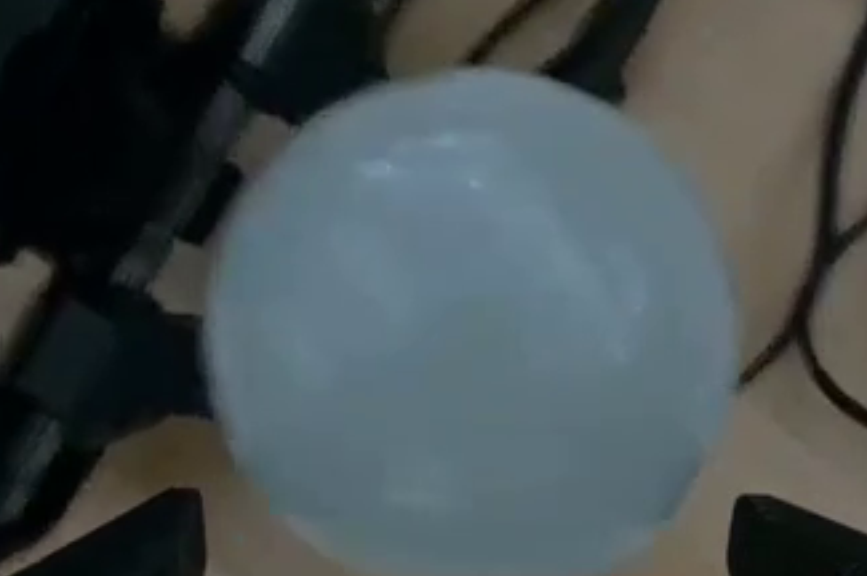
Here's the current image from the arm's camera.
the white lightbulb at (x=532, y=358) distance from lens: 92 mm.
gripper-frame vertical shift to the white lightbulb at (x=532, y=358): 24 mm up.
